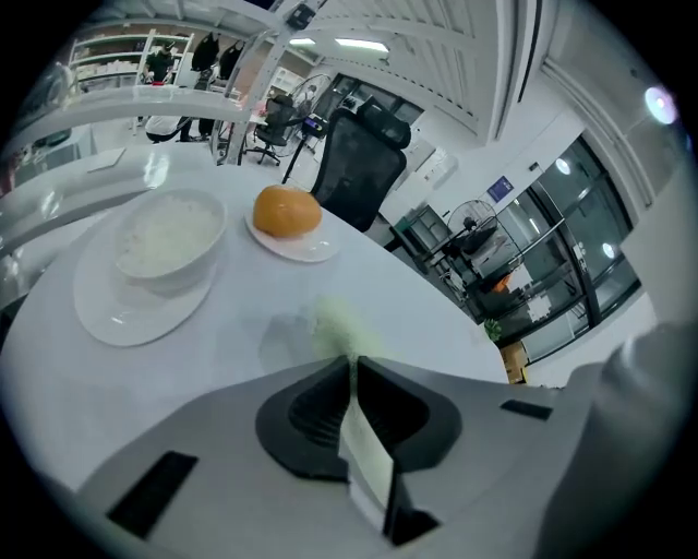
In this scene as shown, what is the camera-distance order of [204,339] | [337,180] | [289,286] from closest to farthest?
1. [204,339]
2. [289,286]
3. [337,180]

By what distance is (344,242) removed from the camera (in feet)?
0.97

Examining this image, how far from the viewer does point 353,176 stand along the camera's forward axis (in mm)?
781

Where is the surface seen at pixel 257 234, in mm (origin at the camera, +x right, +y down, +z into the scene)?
(-110, -55, 182)

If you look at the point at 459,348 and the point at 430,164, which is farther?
the point at 430,164

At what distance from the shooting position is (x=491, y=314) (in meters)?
2.83

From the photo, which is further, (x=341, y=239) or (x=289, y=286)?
(x=341, y=239)

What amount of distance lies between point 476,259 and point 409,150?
7.553 ft

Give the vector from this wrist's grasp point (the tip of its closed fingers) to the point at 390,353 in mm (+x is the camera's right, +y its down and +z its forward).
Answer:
(50, 47, 99)

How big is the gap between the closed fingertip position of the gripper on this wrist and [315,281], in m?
0.12

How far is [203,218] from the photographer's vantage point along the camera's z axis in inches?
4.32

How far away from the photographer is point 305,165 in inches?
112.94

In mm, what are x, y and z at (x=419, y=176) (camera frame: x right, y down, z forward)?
(1219, -1778, 2448)

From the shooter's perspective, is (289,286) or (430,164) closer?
(289,286)

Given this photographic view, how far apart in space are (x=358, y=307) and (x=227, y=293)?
158 millimetres

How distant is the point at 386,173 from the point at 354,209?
27.8 centimetres

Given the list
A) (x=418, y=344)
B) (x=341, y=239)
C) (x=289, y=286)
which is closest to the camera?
(x=289, y=286)

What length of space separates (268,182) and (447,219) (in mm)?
3211

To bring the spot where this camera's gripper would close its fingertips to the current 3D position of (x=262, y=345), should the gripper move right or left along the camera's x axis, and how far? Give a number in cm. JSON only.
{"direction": "left", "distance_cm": 8.4}

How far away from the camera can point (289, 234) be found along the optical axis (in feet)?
0.65

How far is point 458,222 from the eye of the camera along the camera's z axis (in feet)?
8.25

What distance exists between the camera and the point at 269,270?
17.7cm

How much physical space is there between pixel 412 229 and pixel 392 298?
10.166 feet

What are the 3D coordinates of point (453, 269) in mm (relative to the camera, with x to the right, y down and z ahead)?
(2119, -204, 3016)

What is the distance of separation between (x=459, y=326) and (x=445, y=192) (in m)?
3.10

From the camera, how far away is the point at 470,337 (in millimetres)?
412

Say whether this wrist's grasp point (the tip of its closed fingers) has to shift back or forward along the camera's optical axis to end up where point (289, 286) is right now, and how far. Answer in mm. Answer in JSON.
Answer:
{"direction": "forward", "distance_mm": 71}
